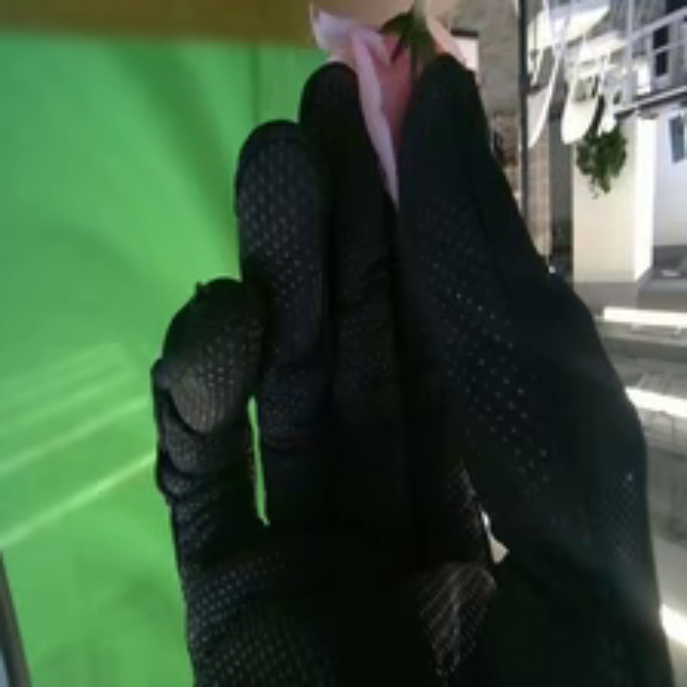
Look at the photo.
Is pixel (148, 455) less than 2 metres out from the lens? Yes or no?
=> Yes
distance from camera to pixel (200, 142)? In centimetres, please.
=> 111.3 centimetres
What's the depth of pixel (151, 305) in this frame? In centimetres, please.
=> 109.1 centimetres
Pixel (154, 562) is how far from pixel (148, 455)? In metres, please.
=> 0.200 metres
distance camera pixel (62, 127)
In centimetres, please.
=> 92.7 centimetres
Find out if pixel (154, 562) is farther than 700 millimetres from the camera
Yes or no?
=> Yes
